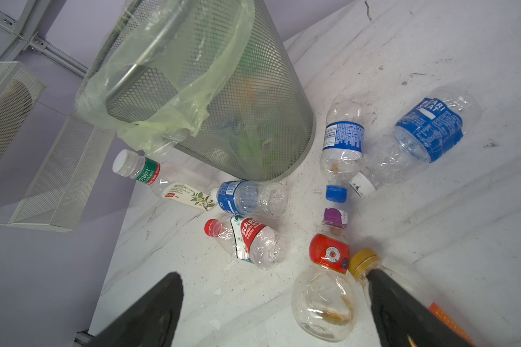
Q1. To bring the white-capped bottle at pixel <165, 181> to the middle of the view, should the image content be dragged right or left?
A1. right

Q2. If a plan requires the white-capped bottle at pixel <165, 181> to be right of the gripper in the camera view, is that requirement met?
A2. no

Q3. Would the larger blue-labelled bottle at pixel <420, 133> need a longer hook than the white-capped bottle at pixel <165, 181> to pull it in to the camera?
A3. no

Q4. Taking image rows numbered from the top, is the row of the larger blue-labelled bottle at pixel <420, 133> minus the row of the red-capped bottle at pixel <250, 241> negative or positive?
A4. negative

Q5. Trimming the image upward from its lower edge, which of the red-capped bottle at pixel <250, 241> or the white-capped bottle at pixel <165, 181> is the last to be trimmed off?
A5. the white-capped bottle

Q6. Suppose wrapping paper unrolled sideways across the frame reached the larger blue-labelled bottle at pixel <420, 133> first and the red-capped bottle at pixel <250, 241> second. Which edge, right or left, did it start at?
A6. right

